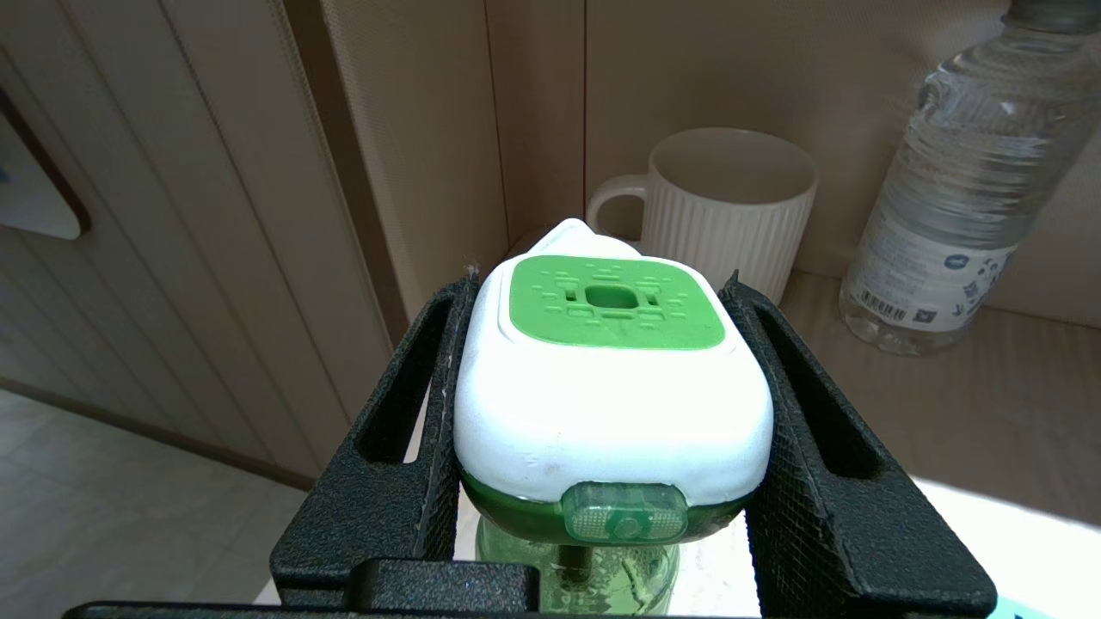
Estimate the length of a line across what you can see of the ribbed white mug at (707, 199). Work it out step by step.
Physical size ≈ 9.1 cm
Edge pixels: (631, 174), (802, 231)
Apparent size = √((802 − 631)² + (231 − 174)²) = 180 px
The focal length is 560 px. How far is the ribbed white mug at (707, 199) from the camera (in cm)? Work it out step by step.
Depth = focal length × physical size ÷ apparent size = 560 × 9.1 ÷ 180 = 28.3 cm
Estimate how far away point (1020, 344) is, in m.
0.315
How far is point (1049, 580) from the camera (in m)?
0.226
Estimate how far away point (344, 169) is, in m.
0.216
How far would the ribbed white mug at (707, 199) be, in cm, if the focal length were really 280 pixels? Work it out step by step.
Depth = focal length × physical size ÷ apparent size = 280 × 9.1 ÷ 180 = 14.2 cm
